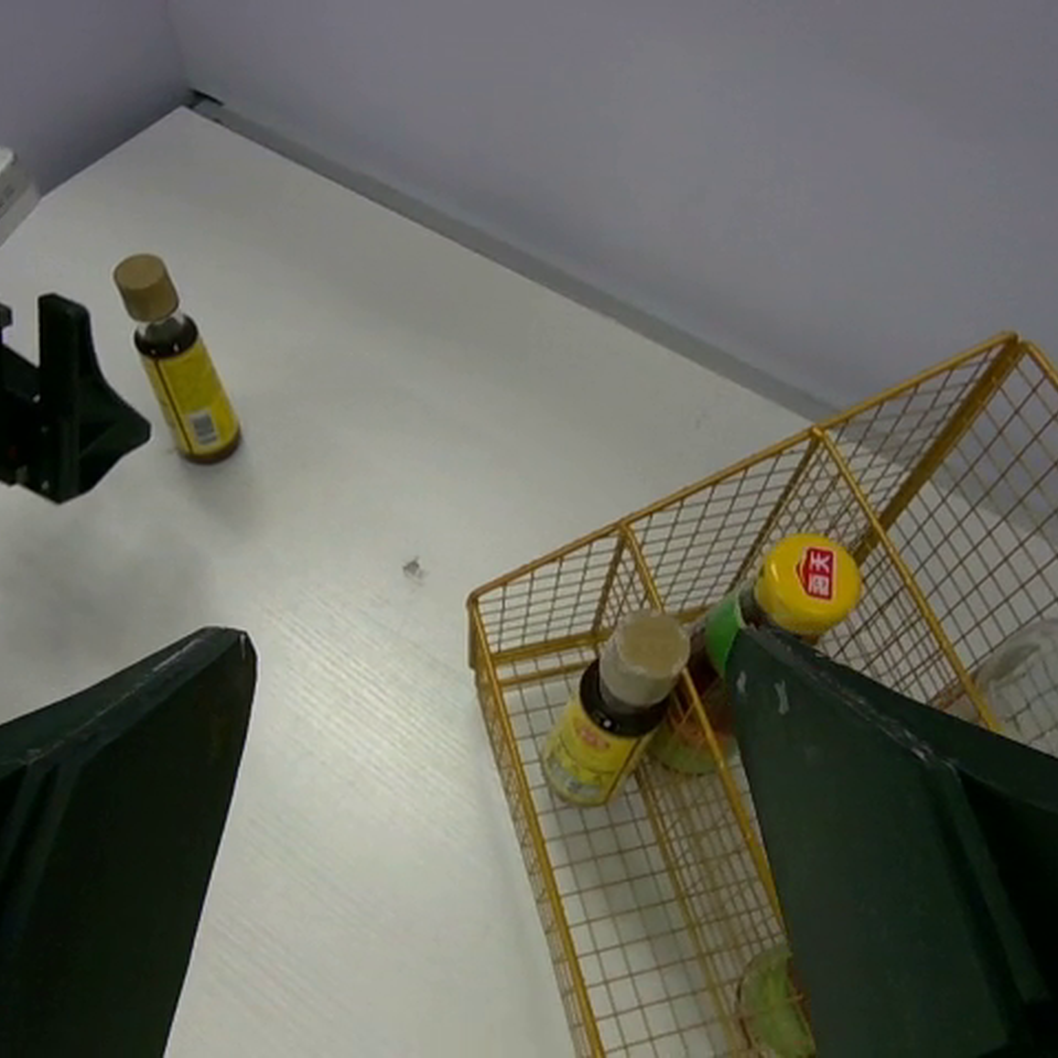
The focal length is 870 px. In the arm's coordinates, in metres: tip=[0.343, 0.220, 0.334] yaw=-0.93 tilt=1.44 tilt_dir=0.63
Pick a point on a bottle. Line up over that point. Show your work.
Bottle: at (197, 408)
Where the gripper would land: (483, 939)
Error right in the picture ≈ -0.177 m
Error up in the picture ≈ 0.289 m
Picture right, in the arm's axes = (cos(yaw), sin(yaw)) = (cos(-0.93), sin(-0.93)) = (0.598, -0.802)
Picture up, in the arm's axes = (-sin(yaw), cos(yaw)) = (0.802, 0.598)
Move = error right × picture right + error up × picture up = -0.177 × (0.598, -0.802) + 0.289 × (0.802, 0.598) = (0.126, 0.315) m
Goal = tip + move = (0.343, 0.220) + (0.126, 0.315) = (0.469, 0.535) m
Distance to move = √(0.126² + 0.315²) = 0.339 m
Lined up before the move (within 0.02 m)? 0.339 ≥ 0.02, so no
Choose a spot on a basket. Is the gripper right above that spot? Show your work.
Basket: at (666, 880)
Where the gripper would land: (483, 939)
Error right in the picture ≈ 0.093 m
Error up in the picture ≈ 0.026 m
Picture right, in the arm's axes = (cos(yaw), sin(yaw)) = (cos(-0.93), sin(-0.93)) = (0.598, -0.802)
Picture up, in the arm's axes = (-sin(yaw), cos(yaw)) = (0.802, 0.598)
Move = error right × picture right + error up × picture up = 0.093 × (0.598, -0.802) + 0.026 × (0.802, 0.598) = (0.076, -0.059) m
Goal = tip + move = (0.343, 0.220) + (0.076, -0.059) = (0.419, 0.161) m
Distance to move = √(0.076² + (-0.059)²) = 0.096 m
Lined up (within 0.02 m)? 0.096 ≥ 0.02, so no
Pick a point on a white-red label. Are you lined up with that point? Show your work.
White-red label: at (818, 563)
Where the gripper would land: (483, 939)
Error right in the picture ≈ 0.110 m
Error up in the picture ≈ 0.082 m
Picture right, in the arm's axes = (cos(yaw), sin(yaw)) = (cos(-0.93), sin(-0.93)) = (0.598, -0.802)
Picture up, in the arm's axes = (-sin(yaw), cos(yaw)) = (0.802, 0.598)
Move = error right × picture right + error up × picture up = 0.110 × (0.598, -0.802) + 0.082 × (0.802, 0.598) = (0.132, -0.039) m
Goal = tip + move = (0.343, 0.220) + (0.132, -0.039) = (0.475, 0.181) m
Distance to move = √(0.132² + (-0.039)²) = 0.138 m
Lined up (within 0.02 m)? 0.138 ≥ 0.02, so no
